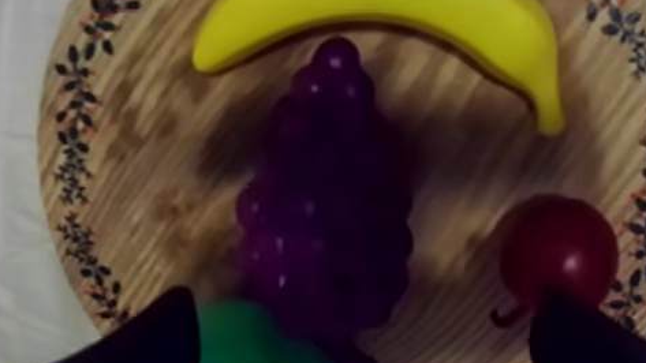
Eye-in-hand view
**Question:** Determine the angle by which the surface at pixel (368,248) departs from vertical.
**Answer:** 62°

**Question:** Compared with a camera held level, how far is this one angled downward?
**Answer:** 73°

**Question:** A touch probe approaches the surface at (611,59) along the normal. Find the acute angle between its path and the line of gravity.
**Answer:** 6°

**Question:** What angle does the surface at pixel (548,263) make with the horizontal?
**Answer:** 28°

